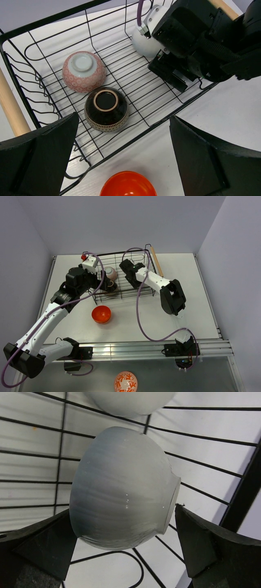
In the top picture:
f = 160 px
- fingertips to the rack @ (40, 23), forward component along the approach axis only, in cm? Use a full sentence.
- The approach-axis offset between the TCP and the rack @ (40, 23) is 24.9 cm.
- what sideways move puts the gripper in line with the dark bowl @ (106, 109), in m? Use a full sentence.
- The left/right displacement of the dark bowl @ (106, 109) relative to the tool tip is 0.046 m to the left.
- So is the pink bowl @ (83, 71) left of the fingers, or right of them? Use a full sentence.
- To grasp the pink bowl @ (83, 71), the jaws have to slide left.
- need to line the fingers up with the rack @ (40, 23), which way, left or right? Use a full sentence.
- For alignment with the rack @ (40, 23), the direction of travel is left.
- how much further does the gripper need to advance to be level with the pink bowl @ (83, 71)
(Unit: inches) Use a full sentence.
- The fingertips would draw level with the pink bowl @ (83, 71) after a forward move of 8.4 in.
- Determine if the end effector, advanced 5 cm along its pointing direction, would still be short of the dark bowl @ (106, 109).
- Yep
